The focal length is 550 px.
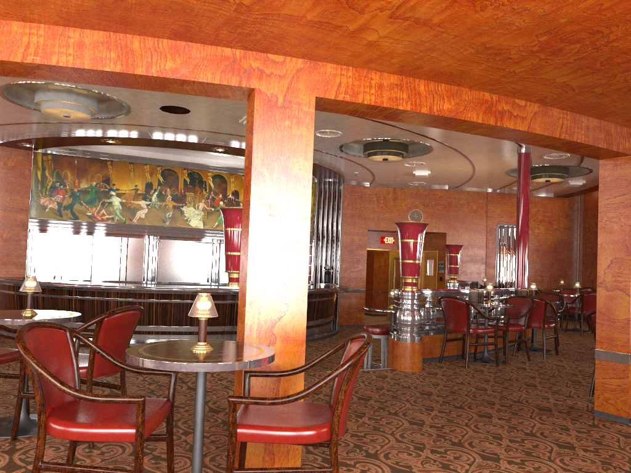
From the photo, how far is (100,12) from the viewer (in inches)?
100

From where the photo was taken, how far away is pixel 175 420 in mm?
3786

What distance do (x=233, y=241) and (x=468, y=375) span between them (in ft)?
9.37

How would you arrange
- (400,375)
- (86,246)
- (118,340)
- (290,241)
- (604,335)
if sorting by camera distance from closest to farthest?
(290,241), (118,340), (604,335), (400,375), (86,246)

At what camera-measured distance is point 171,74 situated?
2829 mm

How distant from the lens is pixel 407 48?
2.82 m

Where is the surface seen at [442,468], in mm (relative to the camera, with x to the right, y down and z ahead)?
(713, 1260, 3060)

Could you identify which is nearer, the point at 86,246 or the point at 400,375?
the point at 400,375

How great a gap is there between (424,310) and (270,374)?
13.9ft

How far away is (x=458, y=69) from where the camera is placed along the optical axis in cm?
310

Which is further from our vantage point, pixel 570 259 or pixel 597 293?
pixel 570 259

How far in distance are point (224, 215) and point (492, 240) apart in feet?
33.9

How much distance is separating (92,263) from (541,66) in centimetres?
1016

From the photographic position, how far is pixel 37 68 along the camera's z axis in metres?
2.77

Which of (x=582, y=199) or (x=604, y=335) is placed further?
(x=582, y=199)

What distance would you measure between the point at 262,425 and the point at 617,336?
3241mm

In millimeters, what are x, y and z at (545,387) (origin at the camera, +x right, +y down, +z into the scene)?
(2247, 1406, 5348)

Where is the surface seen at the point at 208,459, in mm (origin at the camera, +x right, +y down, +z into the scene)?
(-601, 1209, 3070)

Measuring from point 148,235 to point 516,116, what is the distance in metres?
9.64

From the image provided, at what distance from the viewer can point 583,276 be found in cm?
1436

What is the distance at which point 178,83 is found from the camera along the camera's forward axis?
9.55ft

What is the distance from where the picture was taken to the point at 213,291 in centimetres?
917

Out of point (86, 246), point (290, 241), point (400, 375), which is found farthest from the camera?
point (86, 246)
